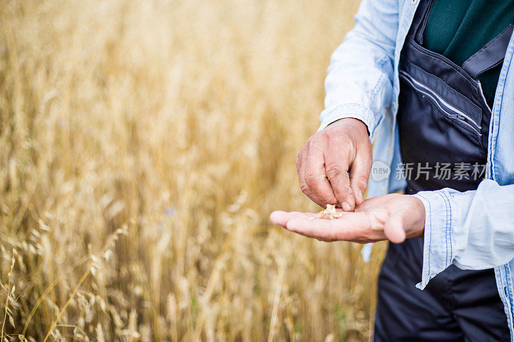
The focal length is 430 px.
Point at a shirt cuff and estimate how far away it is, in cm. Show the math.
Location: (436, 235)
Edges: (423, 288), (437, 190)
Size in pixels = √((437 - 423)² + (288 - 190)²) = 99 px
Actual size ≈ 12.0 cm
Distance = focal length × actual size / size in pixels = 430 × 12.0 / 99 = 52.1 cm
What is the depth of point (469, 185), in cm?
61.2
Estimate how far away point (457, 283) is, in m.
0.646
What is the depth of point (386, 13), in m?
0.689
